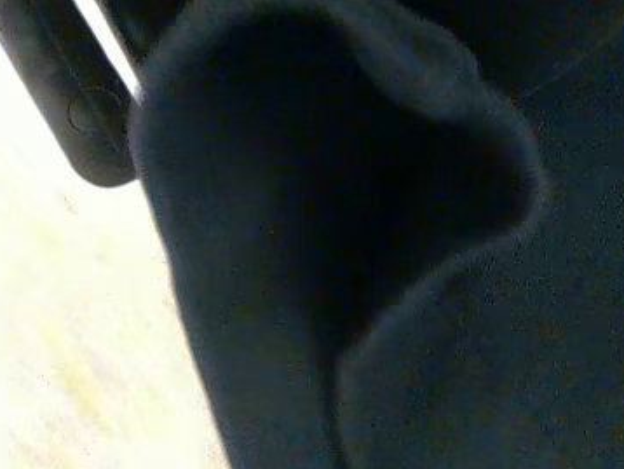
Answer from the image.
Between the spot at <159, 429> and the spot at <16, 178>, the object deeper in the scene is the spot at <16, 178>.
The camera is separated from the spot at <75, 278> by 604 millimeters.
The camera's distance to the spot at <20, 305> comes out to 604 millimeters.
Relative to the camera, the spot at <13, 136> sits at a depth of 669 millimeters.
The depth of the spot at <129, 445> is 547 millimeters.
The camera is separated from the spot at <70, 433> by 559 millimeters.
